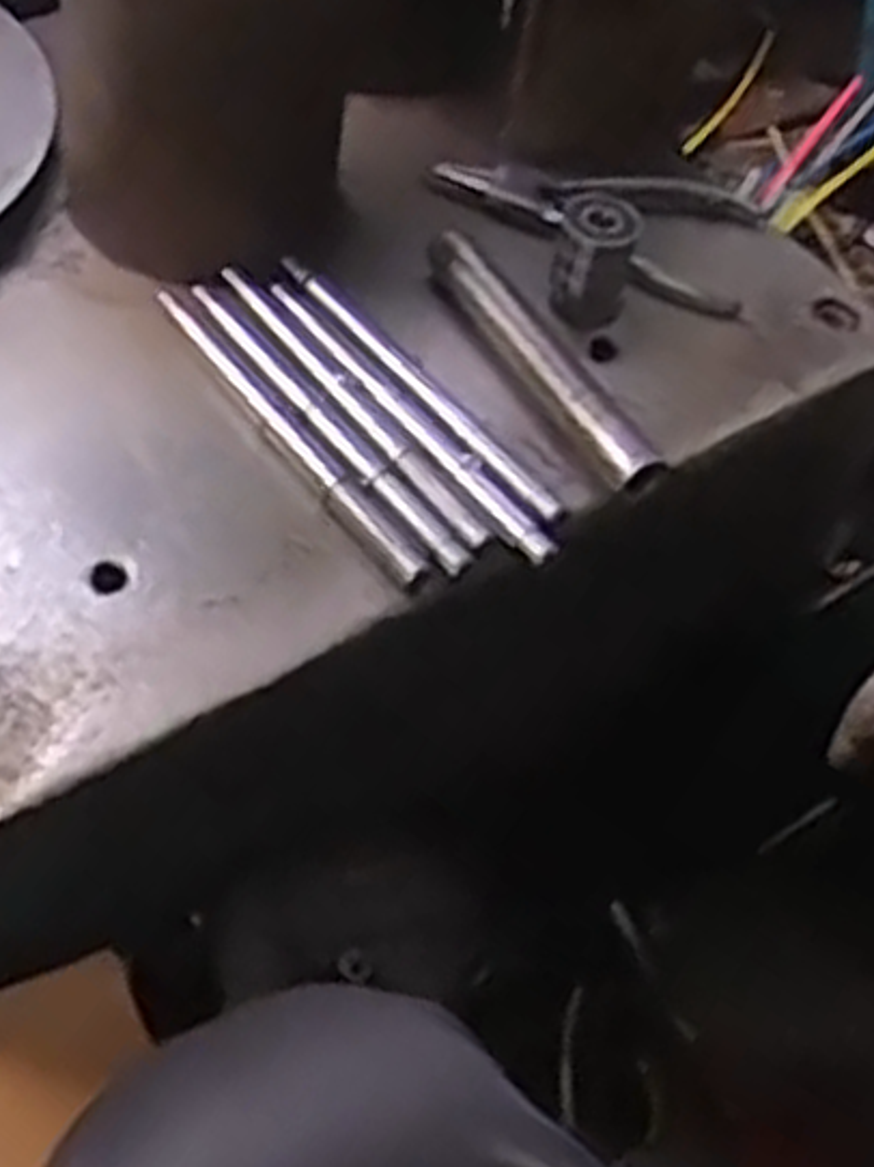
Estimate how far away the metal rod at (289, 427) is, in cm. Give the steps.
Opposite edges: (164, 288), (420, 588)
Physical size: about 14.3 cm
Size in the image = sqrt((420 - 164)^2 + (588 - 288)^2) = 394 px
Focal length: about 1660 px
Distance from the camera = focal length * physical size / size in the image = 1660 * 14.3 / 394 = 60.2 cm
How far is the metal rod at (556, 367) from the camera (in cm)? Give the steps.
Opposite edges: (433, 242), (644, 486)
Physical size: about 12.3 cm
Size in the image = sqrt((644 - 433)^2 + (486 - 242)^2) = 323 px
Distance from the camera = focal length * physical size / size in the image = 1660 * 12.3 / 323 = 63.2 cm
